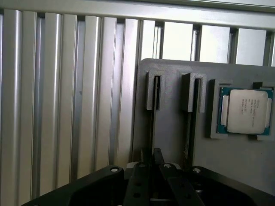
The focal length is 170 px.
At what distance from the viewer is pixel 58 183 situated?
0.18 meters

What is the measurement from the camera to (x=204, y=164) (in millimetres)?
176

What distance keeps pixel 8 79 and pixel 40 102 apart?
0.04 meters

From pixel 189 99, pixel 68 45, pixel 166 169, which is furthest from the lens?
pixel 68 45

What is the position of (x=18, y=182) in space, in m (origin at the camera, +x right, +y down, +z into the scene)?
(-0.125, 0.082, 0.176)

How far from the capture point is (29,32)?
169mm

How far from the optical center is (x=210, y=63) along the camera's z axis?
6.77 inches

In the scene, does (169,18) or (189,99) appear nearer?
(189,99)

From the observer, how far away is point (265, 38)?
178 millimetres

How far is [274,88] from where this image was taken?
0.16 metres

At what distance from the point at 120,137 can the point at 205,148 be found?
0.09 m

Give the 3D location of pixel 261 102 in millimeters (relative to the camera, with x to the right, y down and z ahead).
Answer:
(119, -3, 160)

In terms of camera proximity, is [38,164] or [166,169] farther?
[38,164]

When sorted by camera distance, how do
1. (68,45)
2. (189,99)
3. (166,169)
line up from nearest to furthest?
(166,169)
(189,99)
(68,45)

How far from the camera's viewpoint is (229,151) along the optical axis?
0.577ft

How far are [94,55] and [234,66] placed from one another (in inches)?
5.70

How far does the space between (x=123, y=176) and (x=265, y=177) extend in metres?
0.17

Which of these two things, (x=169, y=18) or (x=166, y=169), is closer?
(x=166, y=169)

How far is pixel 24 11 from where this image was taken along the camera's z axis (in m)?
0.17

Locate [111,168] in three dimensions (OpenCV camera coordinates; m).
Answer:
(-0.016, 0.039, 0.104)

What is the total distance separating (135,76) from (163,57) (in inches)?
1.38

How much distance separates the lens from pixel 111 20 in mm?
171

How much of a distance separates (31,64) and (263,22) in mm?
247
